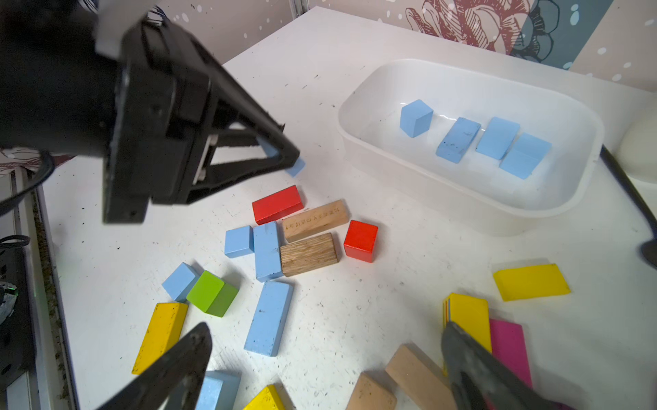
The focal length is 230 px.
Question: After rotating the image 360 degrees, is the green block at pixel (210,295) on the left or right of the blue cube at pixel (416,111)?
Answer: left

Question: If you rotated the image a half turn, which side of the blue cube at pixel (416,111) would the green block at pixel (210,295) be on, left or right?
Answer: right

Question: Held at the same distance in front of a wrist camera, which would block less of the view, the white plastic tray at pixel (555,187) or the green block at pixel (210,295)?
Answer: the green block

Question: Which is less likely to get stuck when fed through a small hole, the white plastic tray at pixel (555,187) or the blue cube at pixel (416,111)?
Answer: the blue cube

